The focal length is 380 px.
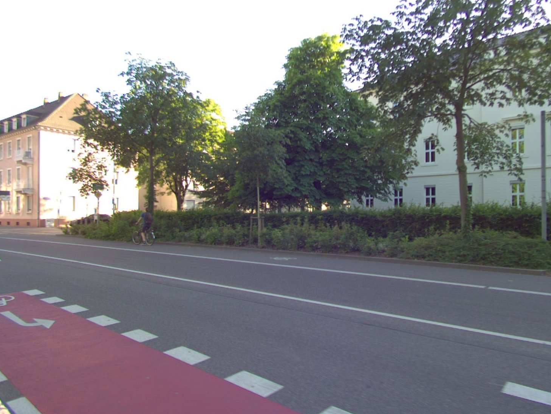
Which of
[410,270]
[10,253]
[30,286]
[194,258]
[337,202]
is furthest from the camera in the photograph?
[337,202]

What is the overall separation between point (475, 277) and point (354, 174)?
16.3 metres

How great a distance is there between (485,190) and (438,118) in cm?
2050

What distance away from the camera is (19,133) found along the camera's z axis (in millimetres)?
45891

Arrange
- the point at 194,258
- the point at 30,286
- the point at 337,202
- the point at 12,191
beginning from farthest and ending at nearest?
the point at 12,191
the point at 337,202
the point at 194,258
the point at 30,286

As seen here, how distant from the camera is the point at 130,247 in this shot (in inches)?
745

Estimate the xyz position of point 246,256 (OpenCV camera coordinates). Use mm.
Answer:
(-1074, 1787, 14161)

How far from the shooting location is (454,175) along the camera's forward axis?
31.7 meters

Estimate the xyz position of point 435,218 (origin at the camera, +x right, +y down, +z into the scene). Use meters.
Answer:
(7.26, 0.51, 16.99)

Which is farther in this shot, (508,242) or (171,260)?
(171,260)

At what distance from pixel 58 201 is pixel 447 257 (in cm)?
4558

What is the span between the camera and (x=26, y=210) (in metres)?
45.5

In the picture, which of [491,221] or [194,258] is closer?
[194,258]

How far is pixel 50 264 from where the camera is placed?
37.8 feet

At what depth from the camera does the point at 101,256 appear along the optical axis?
45.1ft

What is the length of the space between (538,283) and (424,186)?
87.4ft

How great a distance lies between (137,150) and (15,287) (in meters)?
15.9

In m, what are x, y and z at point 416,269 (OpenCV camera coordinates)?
(3.86, 1.66, 10.28)

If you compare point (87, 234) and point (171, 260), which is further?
point (87, 234)

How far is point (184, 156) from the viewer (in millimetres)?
22343

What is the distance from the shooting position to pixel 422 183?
33551mm

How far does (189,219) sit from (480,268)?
21345 mm

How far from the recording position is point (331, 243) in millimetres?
15152
